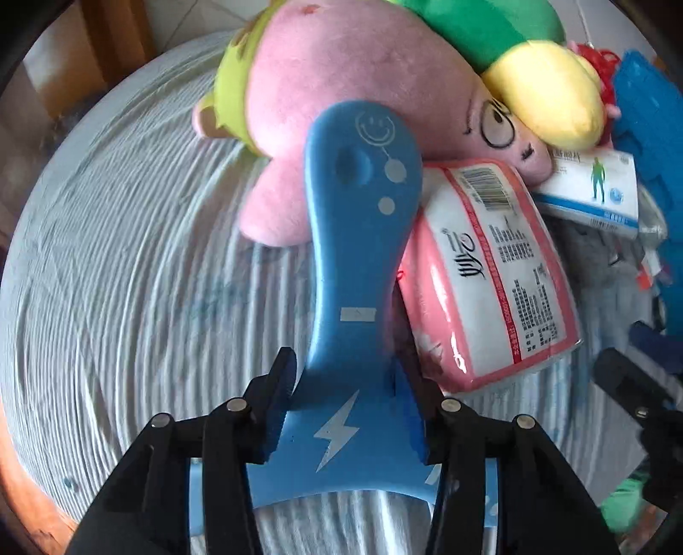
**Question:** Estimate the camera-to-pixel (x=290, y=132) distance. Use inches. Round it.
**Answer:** It's about 4 in away.

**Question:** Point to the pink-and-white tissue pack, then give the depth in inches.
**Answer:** (x=491, y=274), 4 in

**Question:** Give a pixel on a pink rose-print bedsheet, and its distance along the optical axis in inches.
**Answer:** I can't see the pink rose-print bedsheet here.

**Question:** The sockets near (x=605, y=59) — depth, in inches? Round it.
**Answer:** I can't find the sockets in this picture.

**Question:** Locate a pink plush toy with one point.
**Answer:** (x=363, y=89)

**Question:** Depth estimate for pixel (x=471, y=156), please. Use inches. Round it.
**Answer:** It's 5 in away.

